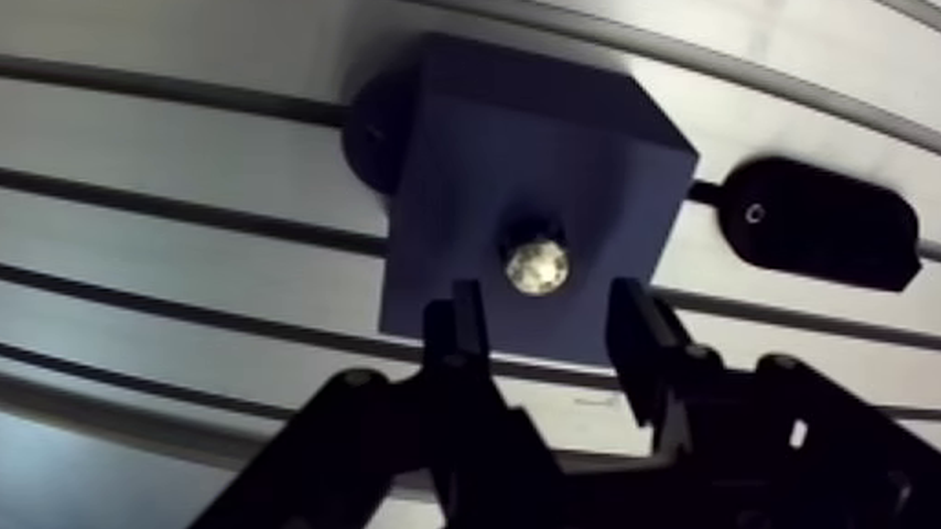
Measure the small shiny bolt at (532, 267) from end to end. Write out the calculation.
Physical size ≈ 1.7 cm
Endpoints: (506, 267), (568, 267)
Size in pixels = 568 - 506 = 62 px
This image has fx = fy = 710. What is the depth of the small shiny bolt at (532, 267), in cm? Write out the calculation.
Depth = focal length · physical size / size in pixels = 710 · 1.7 / 62 = 19.5 cm
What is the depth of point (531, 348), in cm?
20.4
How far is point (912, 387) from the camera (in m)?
0.314
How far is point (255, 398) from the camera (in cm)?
31.4
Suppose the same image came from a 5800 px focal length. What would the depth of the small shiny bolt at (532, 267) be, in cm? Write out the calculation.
Depth = focal length · physical size / size in pixels = 5800 · 1.7 / 62 = 159.0 cm
